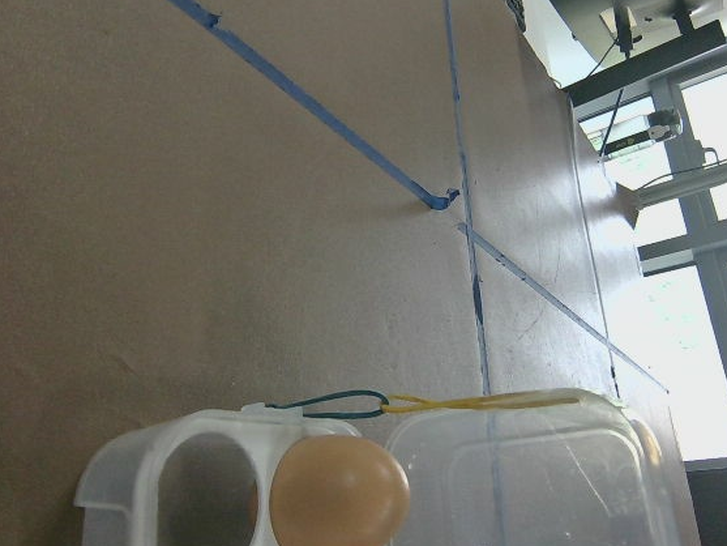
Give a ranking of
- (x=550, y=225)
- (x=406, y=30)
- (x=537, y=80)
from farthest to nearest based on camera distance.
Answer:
(x=537, y=80) → (x=550, y=225) → (x=406, y=30)

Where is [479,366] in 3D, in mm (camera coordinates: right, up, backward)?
(84, -68, -439)

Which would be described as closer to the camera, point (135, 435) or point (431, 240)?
point (135, 435)

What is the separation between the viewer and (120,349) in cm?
20.1

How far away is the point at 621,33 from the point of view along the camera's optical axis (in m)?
1.027

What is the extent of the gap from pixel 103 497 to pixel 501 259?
422 millimetres

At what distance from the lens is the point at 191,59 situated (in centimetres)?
26.6

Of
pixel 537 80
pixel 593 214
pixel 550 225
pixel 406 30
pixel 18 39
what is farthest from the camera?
pixel 593 214

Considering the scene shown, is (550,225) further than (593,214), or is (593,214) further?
(593,214)

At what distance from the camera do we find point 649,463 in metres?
0.186

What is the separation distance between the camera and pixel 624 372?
0.835 meters

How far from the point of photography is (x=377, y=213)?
37.0 centimetres

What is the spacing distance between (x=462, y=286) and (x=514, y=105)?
1.140 ft

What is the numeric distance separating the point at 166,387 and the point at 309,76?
20.4 centimetres

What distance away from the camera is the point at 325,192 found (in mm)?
328

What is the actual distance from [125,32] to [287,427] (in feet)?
0.539

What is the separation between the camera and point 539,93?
84.1 cm

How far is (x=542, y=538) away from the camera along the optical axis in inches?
8.64

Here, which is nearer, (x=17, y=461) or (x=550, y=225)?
(x=17, y=461)

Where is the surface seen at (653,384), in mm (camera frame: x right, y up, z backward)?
(483, -186, -1004)

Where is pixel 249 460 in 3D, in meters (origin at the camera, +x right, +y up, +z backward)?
(-0.036, -0.060, -0.192)

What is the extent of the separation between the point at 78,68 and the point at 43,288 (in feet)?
0.273

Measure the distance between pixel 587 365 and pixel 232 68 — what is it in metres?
0.549
